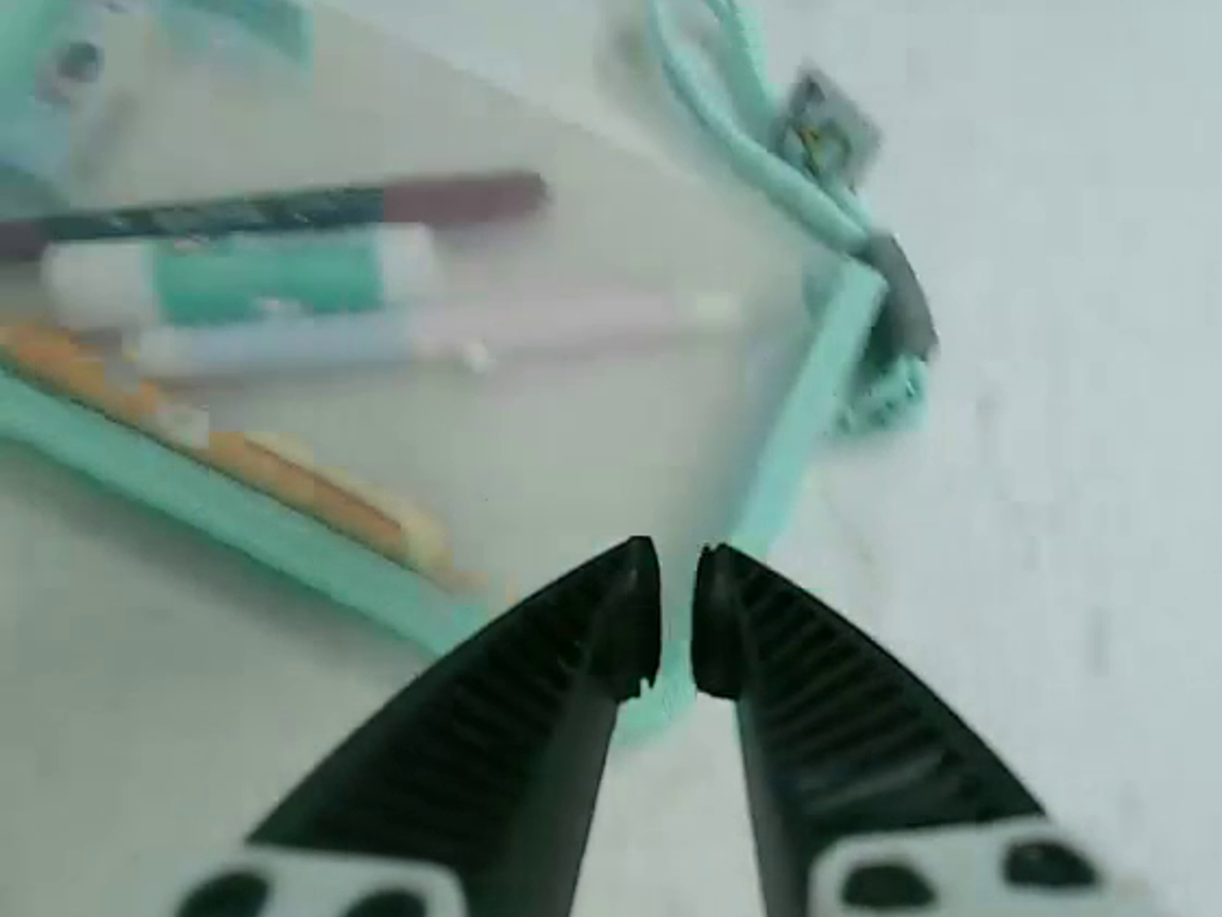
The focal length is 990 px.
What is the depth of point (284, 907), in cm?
7.2
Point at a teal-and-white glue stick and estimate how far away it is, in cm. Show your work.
Pixel: (114, 284)
Opposite edges: (239, 235), (244, 320)
Apparent size = sqrt((244 - 239)^2 + (320 - 235)^2) = 85 px
Physical size ≈ 2.1 cm
Distance from the camera = focal length * physical size / apparent size = 990 * 2.1 / 85 = 24.5 cm
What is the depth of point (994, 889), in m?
0.074
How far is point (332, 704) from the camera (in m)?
0.219
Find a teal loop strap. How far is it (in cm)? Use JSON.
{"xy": [737, 116], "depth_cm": 28.5}
